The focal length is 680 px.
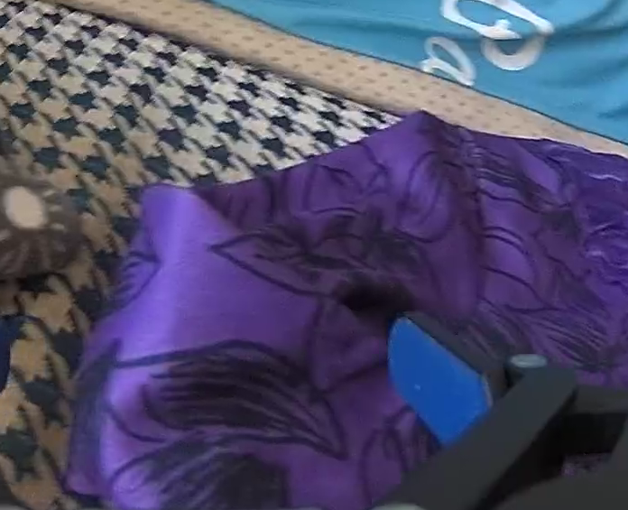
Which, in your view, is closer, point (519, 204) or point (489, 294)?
point (489, 294)

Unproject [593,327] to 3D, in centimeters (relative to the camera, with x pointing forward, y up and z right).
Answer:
(30.1, -3.7, 13.3)

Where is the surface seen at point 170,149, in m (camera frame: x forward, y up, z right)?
(0.316, 0.050, -0.068)

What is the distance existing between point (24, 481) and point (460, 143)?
27.0 centimetres

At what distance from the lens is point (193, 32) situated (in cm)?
37.9

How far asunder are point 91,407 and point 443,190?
18.7cm

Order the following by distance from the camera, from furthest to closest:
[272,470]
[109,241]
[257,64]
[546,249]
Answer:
[257,64]
[546,249]
[109,241]
[272,470]

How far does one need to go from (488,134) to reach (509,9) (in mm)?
92

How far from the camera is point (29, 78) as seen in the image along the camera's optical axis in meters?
0.31

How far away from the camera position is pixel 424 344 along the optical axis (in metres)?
0.14

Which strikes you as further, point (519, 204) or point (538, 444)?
point (519, 204)

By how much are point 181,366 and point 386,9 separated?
29.0 cm

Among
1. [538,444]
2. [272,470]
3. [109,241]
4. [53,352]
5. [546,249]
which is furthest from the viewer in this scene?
[546,249]

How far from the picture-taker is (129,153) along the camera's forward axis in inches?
11.86

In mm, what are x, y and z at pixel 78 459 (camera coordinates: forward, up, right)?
(187, -63, -68)

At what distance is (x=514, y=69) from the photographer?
0.42 meters

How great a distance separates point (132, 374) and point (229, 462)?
3.9 cm

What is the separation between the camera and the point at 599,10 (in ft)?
1.28

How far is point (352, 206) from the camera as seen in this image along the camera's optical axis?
0.29 m

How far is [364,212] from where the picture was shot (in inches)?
11.23

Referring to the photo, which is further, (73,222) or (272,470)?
(73,222)

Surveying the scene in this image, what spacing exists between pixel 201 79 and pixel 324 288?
0.611 feet

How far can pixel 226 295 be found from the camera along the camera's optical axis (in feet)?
0.65
